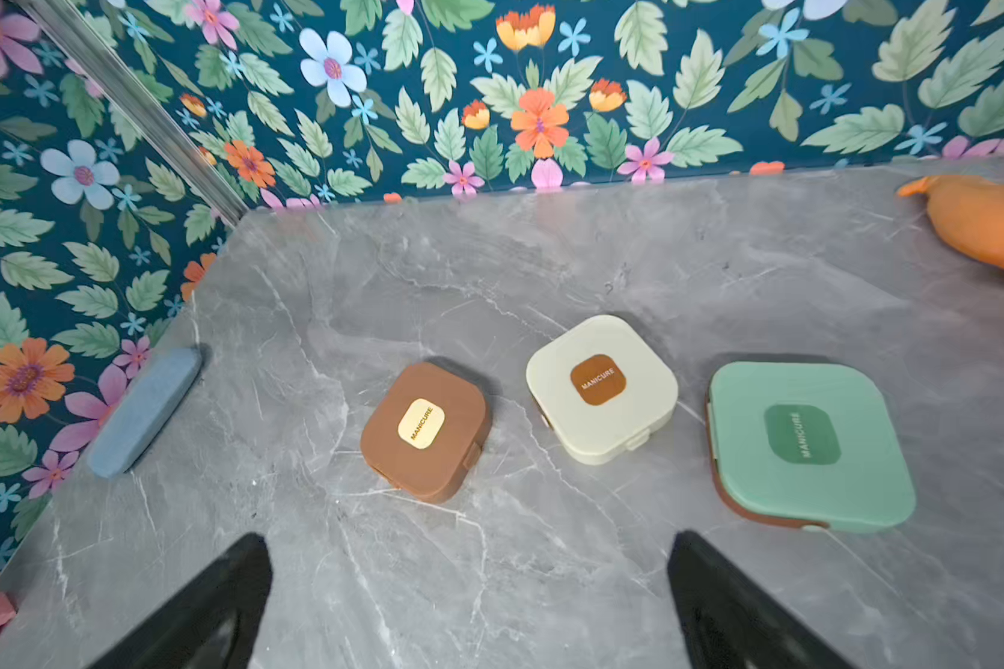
(1) Looking at the brown rounded-square plastic case, how wide is it (m)? Number only.
Solution: 0.109
(2) What's the camera depth reading for the brown rounded-square plastic case (m)? Number only.
Solution: 0.376
